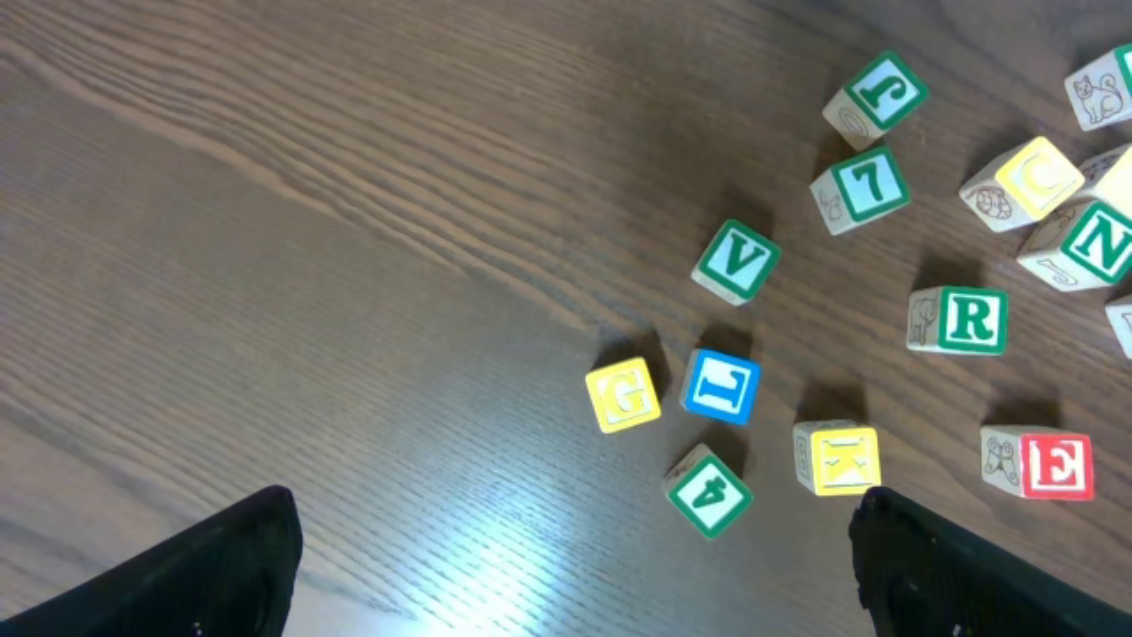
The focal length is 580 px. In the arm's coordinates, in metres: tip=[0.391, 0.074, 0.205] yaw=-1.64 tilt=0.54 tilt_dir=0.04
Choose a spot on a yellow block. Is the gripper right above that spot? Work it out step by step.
Yellow block: pixel (619, 383)
Going straight down, the gripper lands at: (593, 418)
Offset right in the image ≈ 0.013 m
Offset up in the image ≈ 0.018 m
Image right, in the arm's axes = (cos(yaw), sin(yaw)) = (cos(-1.64), sin(-1.64)) = (-0.069, -0.998)
Image up, in the arm's axes = (-sin(yaw), cos(yaw)) = (0.998, -0.069)
Move = offset right × image right + offset up × image up = 0.013 × (-0.069, -0.998) + 0.018 × (0.998, -0.069) = (0.017, -0.014) m
Target = tip + move = (0.391, 0.074) + (0.017, -0.014) = (0.408, 0.060) m
Length of the move = √(0.017² + (-0.014)²) = 0.022 m
Lined up (within 0.02 m)? 0.022 ≥ 0.02, so no
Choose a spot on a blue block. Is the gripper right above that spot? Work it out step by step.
Blue block: pixel (720, 383)
Going straight down, the gripper lands at: (593, 418)
Offset right in the image ≈ 0.060 m
Offset up in the image ≈ 0.018 m
Image right, in the arm's axes = (cos(yaw), sin(yaw)) = (cos(-1.64), sin(-1.64)) = (-0.069, -0.998)
Image up, in the arm's axes = (-sin(yaw), cos(yaw)) = (0.998, -0.069)
Move = offset right × image right + offset up × image up = 0.060 × (-0.069, -0.998) + 0.018 × (0.998, -0.069) = (0.014, -0.061) m
Target = tip + move = (0.391, 0.074) + (0.014, -0.061) = (0.405, 0.013) m
Length of the move = √(0.014² + (-0.061)²) = 0.063 m
Lined up (within 0.02 m)? 0.063 ≥ 0.02, so no
